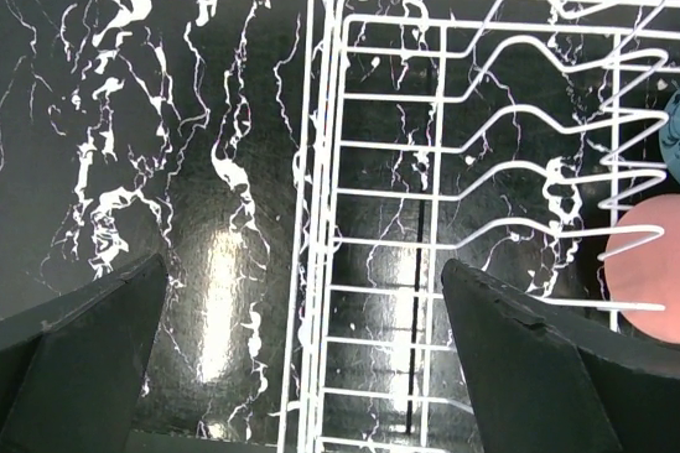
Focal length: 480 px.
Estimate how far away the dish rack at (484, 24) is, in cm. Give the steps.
Real size ≈ 20.7 cm
Edge pixels: (298, 203), (661, 226)
Apparent size = √((661 − 298)² + (226 − 203)²) = 364 px
Distance = focal length × real size / apparent size = 480 × 20.7 / 364 = 27.3 cm
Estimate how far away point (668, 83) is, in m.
0.315
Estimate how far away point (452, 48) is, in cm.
32.1
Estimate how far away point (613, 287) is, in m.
0.280
